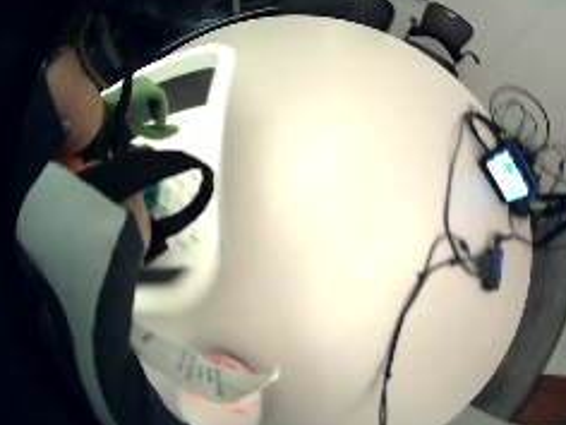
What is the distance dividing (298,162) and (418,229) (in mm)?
206

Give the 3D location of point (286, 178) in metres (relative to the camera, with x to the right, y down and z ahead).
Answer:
(0.005, -0.047, 0.273)

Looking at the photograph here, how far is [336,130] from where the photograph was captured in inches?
11.07

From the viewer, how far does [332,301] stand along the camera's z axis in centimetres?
23.6

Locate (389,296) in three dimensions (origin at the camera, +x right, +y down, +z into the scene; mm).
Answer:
(140, 122, 231)

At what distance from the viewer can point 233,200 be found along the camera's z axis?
0.274 m

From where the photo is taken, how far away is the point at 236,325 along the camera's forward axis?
0.242 metres

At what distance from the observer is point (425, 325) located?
214mm

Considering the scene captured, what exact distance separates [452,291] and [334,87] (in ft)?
1.358

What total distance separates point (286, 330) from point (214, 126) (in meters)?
0.249

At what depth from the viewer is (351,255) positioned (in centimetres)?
24.6

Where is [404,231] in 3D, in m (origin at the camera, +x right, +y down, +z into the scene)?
(0.171, 0.033, 0.245)

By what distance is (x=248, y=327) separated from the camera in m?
0.240

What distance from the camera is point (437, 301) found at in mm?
219

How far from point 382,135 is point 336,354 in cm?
34.2

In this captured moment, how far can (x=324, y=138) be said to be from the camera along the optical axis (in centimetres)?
28.0

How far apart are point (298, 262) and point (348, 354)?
151mm

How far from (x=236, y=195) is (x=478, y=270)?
0.422 m
